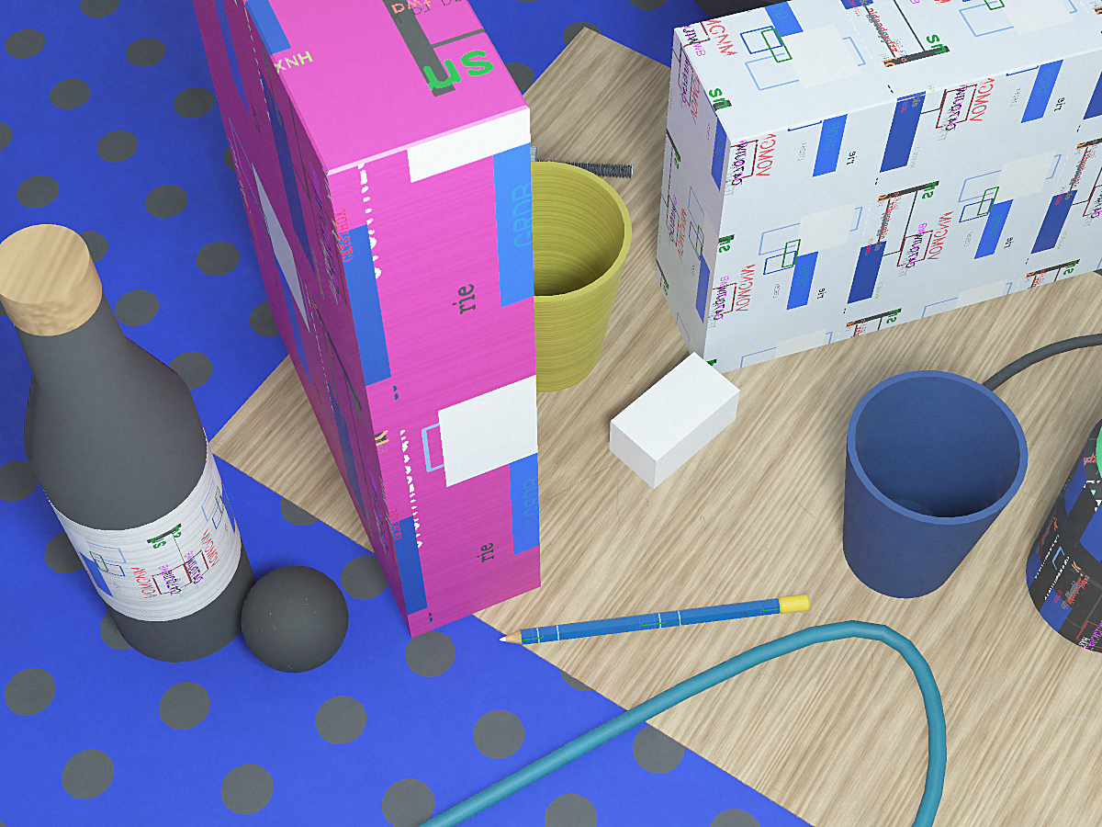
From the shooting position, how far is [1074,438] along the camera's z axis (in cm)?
74.2

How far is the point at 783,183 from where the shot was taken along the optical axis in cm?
65.4

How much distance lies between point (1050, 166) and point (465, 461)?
0.949 feet

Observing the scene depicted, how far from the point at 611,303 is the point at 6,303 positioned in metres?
0.283

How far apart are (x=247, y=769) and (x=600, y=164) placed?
0.331m

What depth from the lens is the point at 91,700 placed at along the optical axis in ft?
2.234

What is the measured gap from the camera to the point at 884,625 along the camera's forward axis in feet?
2.260

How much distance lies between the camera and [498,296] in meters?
0.521

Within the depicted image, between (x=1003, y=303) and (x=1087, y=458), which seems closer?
(x=1087, y=458)

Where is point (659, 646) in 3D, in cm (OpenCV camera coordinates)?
(4.5, 9.6, 69.1)

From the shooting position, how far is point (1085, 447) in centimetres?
62.7

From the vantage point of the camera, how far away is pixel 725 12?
863 millimetres

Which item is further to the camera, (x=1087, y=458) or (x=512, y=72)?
(x=512, y=72)

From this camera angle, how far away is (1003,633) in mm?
693

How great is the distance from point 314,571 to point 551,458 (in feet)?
0.404

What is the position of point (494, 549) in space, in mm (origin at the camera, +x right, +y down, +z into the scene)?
(-22, 53, 659)

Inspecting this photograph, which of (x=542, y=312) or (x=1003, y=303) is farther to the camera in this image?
(x=1003, y=303)
